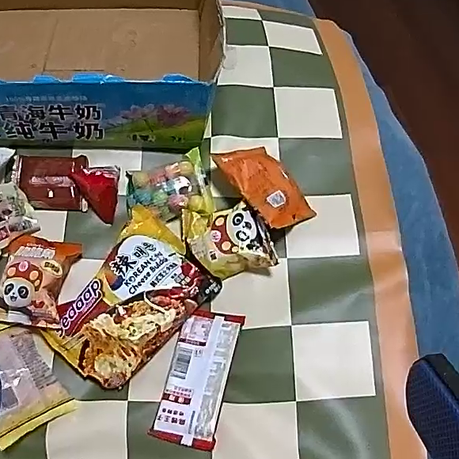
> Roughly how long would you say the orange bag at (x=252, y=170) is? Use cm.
11
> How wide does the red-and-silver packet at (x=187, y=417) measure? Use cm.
6
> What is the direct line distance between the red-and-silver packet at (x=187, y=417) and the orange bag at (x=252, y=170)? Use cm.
29
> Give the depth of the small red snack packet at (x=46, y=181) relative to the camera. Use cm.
58
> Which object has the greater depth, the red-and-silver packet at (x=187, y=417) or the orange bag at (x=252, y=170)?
orange bag
